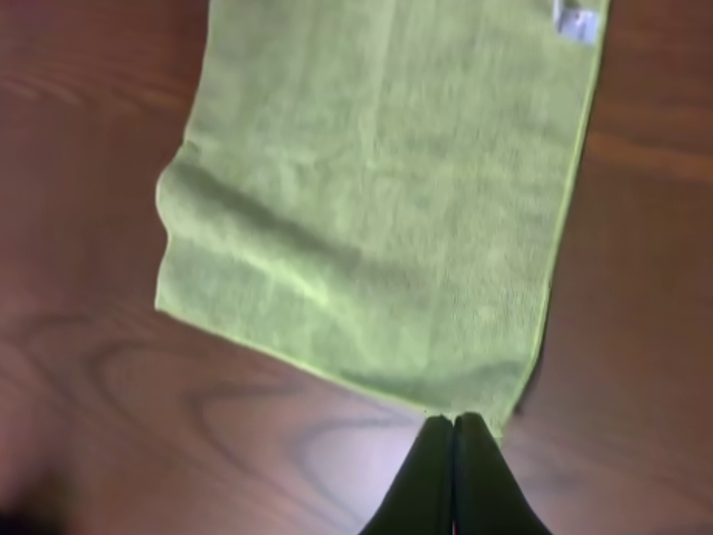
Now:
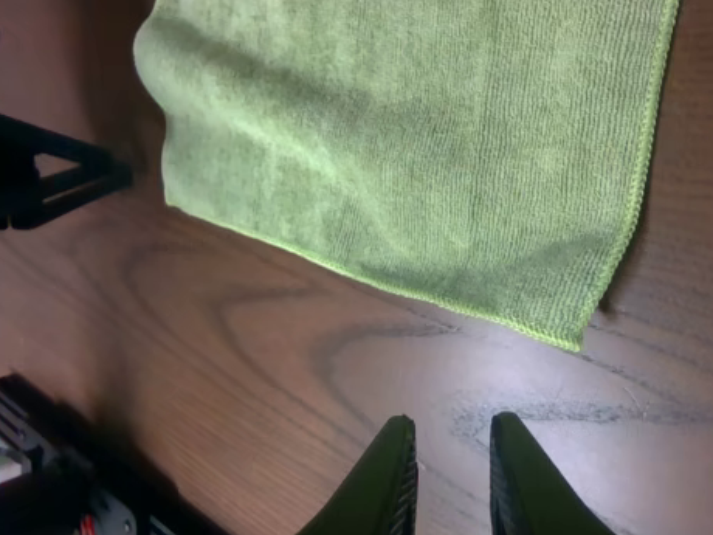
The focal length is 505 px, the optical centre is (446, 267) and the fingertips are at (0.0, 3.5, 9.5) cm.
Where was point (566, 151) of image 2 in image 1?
[496, 308]
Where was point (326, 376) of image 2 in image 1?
[299, 460]
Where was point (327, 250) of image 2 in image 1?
[313, 359]
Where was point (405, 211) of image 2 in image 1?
[382, 337]
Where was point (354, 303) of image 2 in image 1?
[329, 401]
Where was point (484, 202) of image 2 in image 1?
[440, 335]
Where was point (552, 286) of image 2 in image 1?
[485, 393]
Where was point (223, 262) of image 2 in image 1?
[206, 363]
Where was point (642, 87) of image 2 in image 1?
[541, 277]
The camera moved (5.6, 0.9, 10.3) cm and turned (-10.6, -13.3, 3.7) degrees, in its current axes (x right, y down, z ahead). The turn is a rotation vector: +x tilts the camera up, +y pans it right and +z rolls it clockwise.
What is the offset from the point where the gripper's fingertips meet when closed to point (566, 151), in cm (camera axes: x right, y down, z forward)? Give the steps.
In image 1: (496, 308)
Lens distortion: small
Without the rotation = (496, 308) rotated by (10.6, 13.3, -3.7) degrees = (620, 206)
Parallax in y = 206 − 151 = 55 px
Pixels from centre = 206 − 267 = -61 px
Depth = (focal length × move down − pixels from centre × move ahead) ÷ parallax = (505 × 0.9 − (-61) × 10.3) ÷ 55 = (454.5 − (-628.3)) ÷ 55 = 1082.8 ÷ 55 = 19.7 cm
Right of the camera = (x − centre x) × depth ÷ focal length = (566 − 446) × 19.7 ÷ 505 = 4.7 cm
Down from the camera = (y − centre y) × depth ÷ focal length = (151 − 267) × 19.7 ÷ 505 = -4.5 cm
Offset = (right, down, depth) − fingertips = (4.7, -4.5, 19.7) − (0.0, 3.5, 9.5) = (4.7, -8.0, 10.2) cm
Would closing now pinch that exact spot? no
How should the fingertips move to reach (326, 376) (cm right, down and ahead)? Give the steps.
In image 1: (299, 460)
Lens distortion: small
Without the rotation = (299, 460) rotated by (10.6, 13.3, -3.7) degrees = (433, 358)
Parallax in x = 433 − 326 = 107 px
Pixels from centre = 433 − 446 = -13 px
Depth = (focal length × move right − pixels from centre × move ahead) ÷ parallax = (505 × 5.6 − (-13) × 10.3) ÷ 107 = (2828 − (-133.9)) ÷ 107 = 2961.9 ÷ 107 = 27.7 cm
Right of the camera = (x − centre x) × depth ÷ focal length = (326 − 446) × 27.7 ÷ 505 = -6.6 cm
Down from the camera = (y − centre y) × depth ÷ focal length = (376 − 267) × 27.7 ÷ 505 = 6.0 cm
Offset = (right, down, depth) − fingertips = (-6.6, 6.0, 27.7) − (0.0, 3.5, 9.5) = (-6.6, 2.5, 18.2) cm
Would closing now pinch that exact spot? no
